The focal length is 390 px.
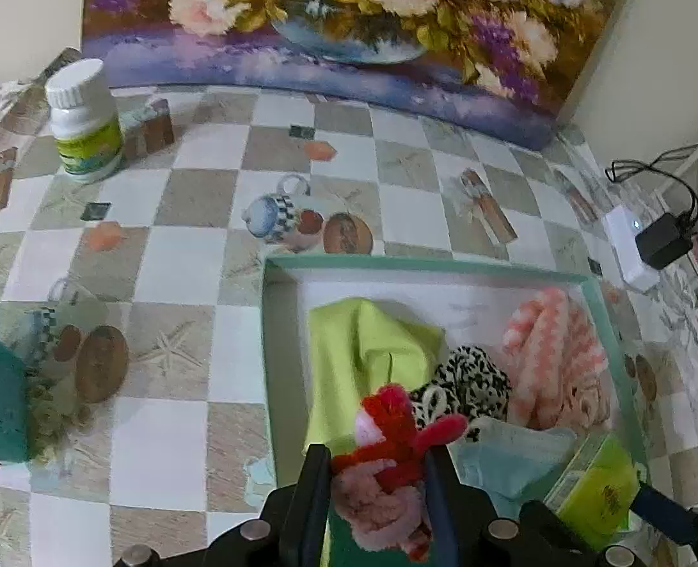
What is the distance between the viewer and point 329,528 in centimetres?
17.2

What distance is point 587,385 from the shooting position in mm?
238

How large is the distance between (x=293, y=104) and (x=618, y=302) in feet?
1.368

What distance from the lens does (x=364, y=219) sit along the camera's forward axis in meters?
0.326

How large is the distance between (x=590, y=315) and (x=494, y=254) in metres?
0.109

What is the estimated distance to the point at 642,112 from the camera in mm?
480

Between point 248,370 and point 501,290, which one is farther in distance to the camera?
point 501,290

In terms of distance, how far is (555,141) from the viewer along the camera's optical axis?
0.520 metres

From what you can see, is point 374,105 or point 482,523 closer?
point 482,523

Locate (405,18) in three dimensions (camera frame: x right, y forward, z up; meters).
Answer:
(0.054, 0.358, 0.295)

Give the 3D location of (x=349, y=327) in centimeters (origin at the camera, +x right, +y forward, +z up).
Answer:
(0.0, 21.7, -2.5)

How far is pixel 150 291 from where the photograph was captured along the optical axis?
25.0 centimetres

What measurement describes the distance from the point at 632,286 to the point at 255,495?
46.7cm

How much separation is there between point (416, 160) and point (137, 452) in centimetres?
35.0

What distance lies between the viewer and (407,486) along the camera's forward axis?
11.2 cm

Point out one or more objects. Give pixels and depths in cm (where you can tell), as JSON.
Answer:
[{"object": "green label", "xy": [90, 146], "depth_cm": 25.7}, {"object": "flower painting", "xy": [362, 13]}, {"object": "pink-and-white striped cloth", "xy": [558, 351], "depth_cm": 22.6}, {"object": "teal-rimmed white tray", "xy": [268, 364]}, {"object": "pale blue cloth", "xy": [510, 460], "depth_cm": 17.5}, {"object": "black adapter", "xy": [647, 242], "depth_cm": 37.6}]

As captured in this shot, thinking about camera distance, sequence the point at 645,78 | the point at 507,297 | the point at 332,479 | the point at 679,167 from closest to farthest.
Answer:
1. the point at 332,479
2. the point at 507,297
3. the point at 645,78
4. the point at 679,167

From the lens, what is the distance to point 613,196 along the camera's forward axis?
0.497 metres
